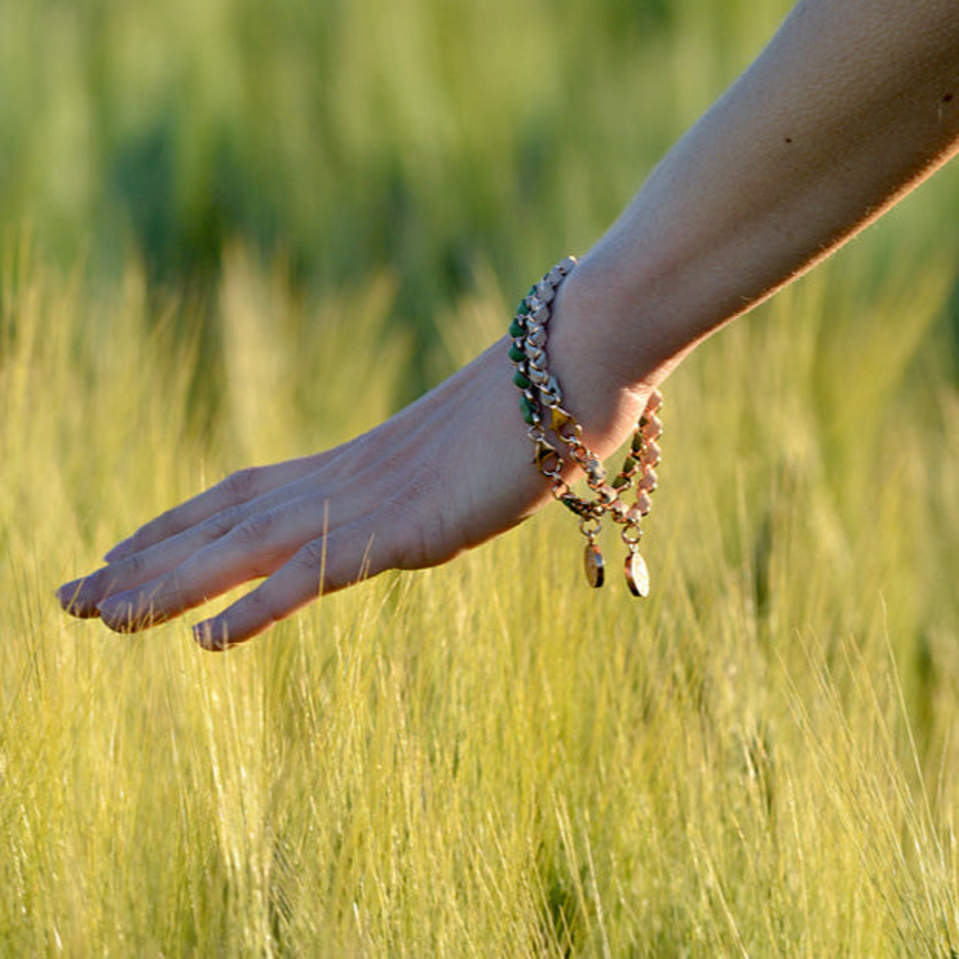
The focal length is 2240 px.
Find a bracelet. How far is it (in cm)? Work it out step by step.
Position in the image: (574, 447)
Edges: (524, 296), (645, 595)
Apparent size = √((645 - 524)² + (595 - 296)²) = 323 px
Actual size ≈ 10.3 cm
Distance = focal length · actual size / apparent size = 2240 · 10.3 / 323 = 71.4 cm
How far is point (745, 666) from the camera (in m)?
0.826
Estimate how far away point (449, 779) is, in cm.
70.8
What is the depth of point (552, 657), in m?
0.811
